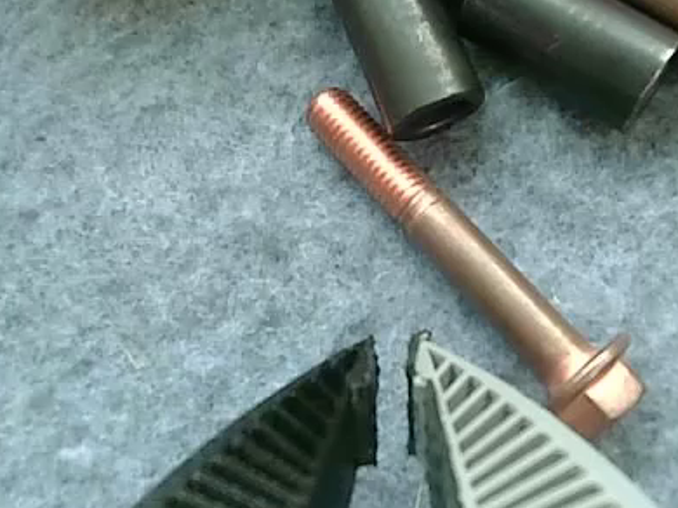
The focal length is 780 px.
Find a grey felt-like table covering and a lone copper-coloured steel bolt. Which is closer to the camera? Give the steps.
Grey felt-like table covering: pixel (77, 211), depth ≈ 15.2 cm
Lone copper-coloured steel bolt: pixel (466, 242), depth ≈ 12.9 cm
Comparison: 12.9 < 15.2
Answer: lone copper-coloured steel bolt
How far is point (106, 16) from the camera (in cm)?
15.5
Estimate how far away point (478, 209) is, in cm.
13.9
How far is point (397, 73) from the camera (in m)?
0.129
